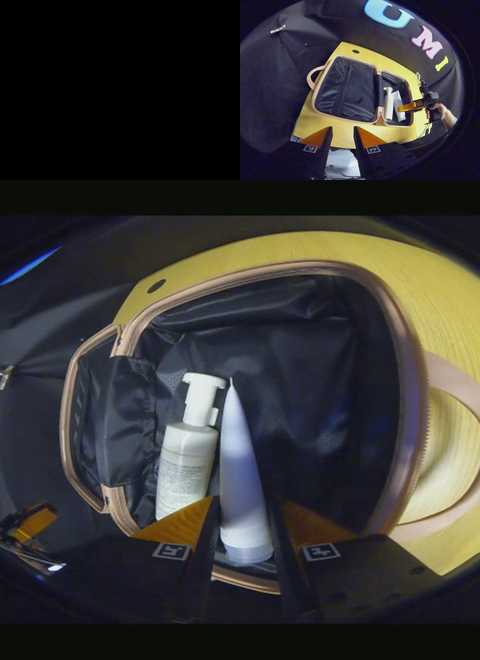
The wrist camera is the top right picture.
[request] Camera distance of the point at (325, 38)? Measure in mm.
[reply] 470
[request] If I'm looking through this camera, how far away is the point at (333, 34)? Measure in mm.
[reply] 469
[request] The open suitcase at (324, 75) and the point at (384, 43): which is further from the camera?
[reply] point at (384, 43)
[request] How far off is the point at (414, 94) from whoever took this picture? Measure in mm.
[reply] 586
[request] Judge whether the point at (323, 144) lies more than 40 millimeters away from the camera.
[reply] Yes.
[request] Estimate how far from the lens the point at (372, 106) is. Measure in mm.
[reply] 312
